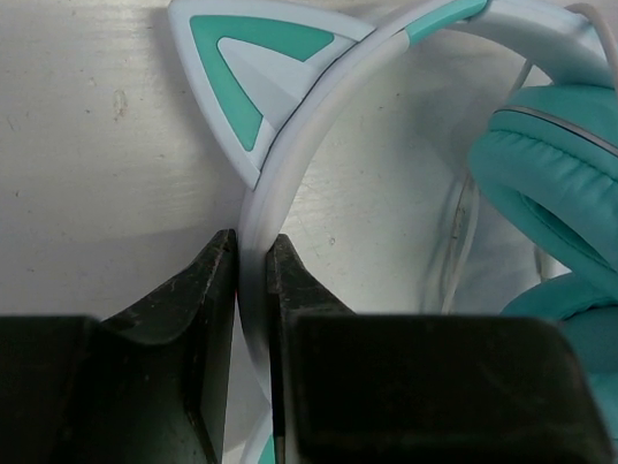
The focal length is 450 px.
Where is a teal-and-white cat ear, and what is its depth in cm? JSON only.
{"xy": [253, 54], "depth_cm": 11.8}
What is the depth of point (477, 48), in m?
0.176
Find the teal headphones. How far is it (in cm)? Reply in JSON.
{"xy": [274, 69], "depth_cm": 11.9}
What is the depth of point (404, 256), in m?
0.188
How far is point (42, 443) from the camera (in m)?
0.032
